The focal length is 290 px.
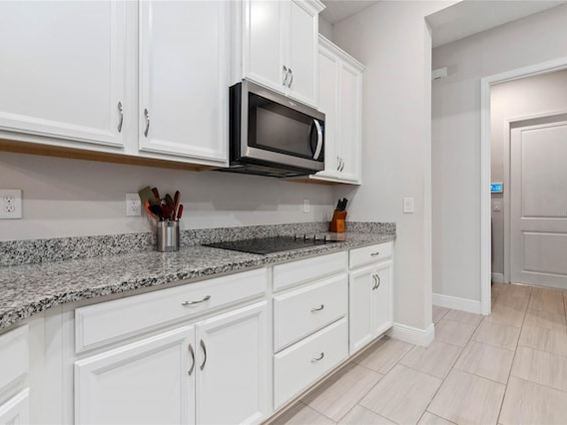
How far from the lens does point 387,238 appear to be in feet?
7.74

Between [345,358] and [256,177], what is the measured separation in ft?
4.45

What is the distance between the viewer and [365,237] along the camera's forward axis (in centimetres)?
223

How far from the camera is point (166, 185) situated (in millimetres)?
1625

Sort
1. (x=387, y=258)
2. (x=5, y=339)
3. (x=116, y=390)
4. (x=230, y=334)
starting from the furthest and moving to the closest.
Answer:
(x=387, y=258) → (x=230, y=334) → (x=116, y=390) → (x=5, y=339)

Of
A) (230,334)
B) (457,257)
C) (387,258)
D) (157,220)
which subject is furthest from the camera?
(457,257)

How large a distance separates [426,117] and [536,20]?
159 centimetres

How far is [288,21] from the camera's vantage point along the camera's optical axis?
1816 mm

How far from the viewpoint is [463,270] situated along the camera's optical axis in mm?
3158

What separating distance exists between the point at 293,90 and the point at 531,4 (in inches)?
93.2

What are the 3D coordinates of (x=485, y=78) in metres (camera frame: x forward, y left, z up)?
(3.03, -2.03, 1.35)

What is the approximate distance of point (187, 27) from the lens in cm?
139

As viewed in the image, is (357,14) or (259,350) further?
(357,14)

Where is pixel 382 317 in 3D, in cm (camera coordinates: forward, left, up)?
(231, -77, -82)

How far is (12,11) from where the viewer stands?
94 centimetres

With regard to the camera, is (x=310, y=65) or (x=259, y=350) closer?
(x=259, y=350)

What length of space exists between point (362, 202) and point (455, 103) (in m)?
1.62

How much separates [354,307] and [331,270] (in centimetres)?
40

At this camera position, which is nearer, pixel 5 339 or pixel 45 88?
pixel 5 339

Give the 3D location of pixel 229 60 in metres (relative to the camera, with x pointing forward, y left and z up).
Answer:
(1.57, 0.29, 0.82)

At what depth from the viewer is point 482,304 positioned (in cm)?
301

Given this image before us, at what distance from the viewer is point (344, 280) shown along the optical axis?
6.16 ft

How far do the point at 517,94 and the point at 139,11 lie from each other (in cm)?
475
